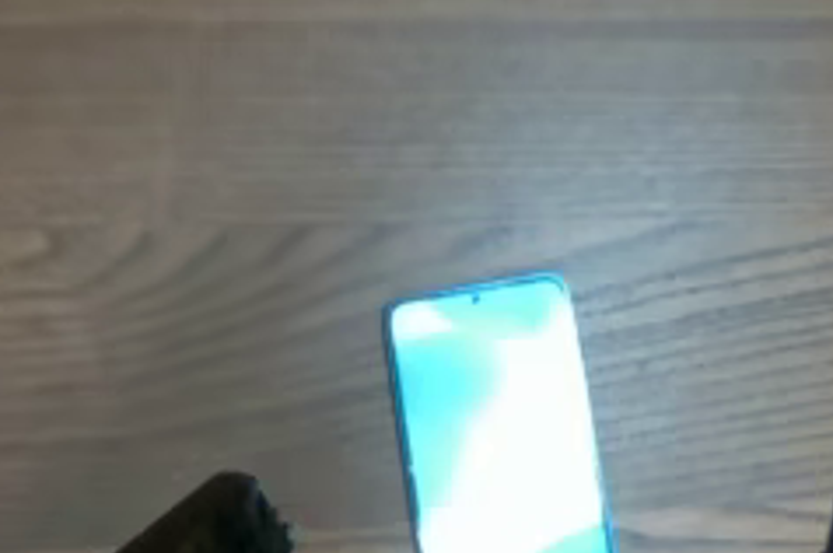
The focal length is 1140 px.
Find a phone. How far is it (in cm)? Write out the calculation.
Pixel: (481, 341)
Opposite edges: (409, 506), (599, 475)
Size in pixels = sqrt((599 - 409)**2 + (506 - 475)**2) = 193 px
Actual size ~ 7.7 cm
Depth = focal length * actual size / size in pixels = 1140 * 7.7 / 193 = 45.5 cm
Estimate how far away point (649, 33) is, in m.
0.515
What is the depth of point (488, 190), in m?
0.488
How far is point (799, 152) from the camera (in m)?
0.513
